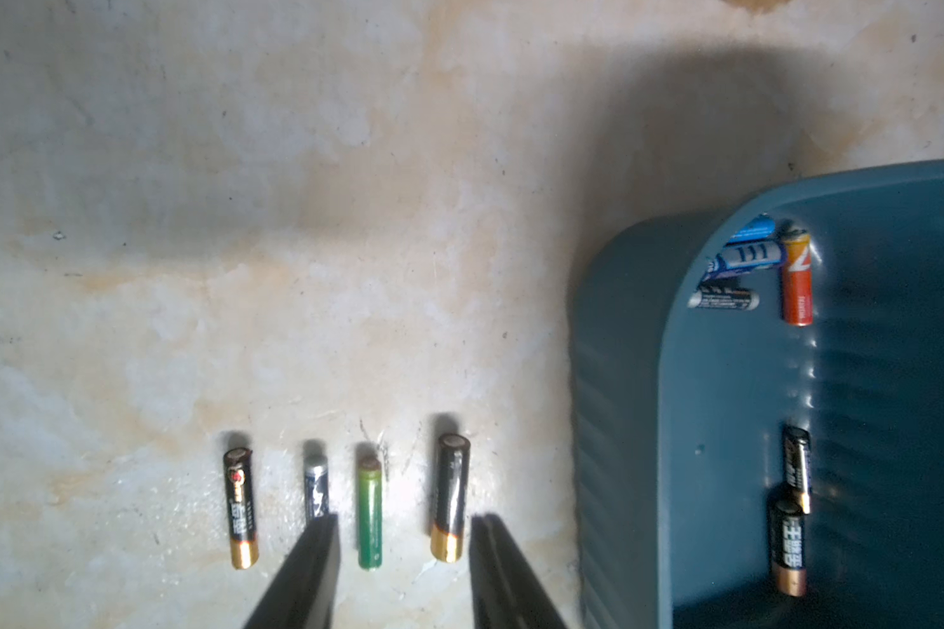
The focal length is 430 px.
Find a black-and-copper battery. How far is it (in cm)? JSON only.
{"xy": [784, 516], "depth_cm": 22.2}
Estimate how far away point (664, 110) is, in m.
0.19
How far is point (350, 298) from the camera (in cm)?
16.9
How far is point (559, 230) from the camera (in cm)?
18.4
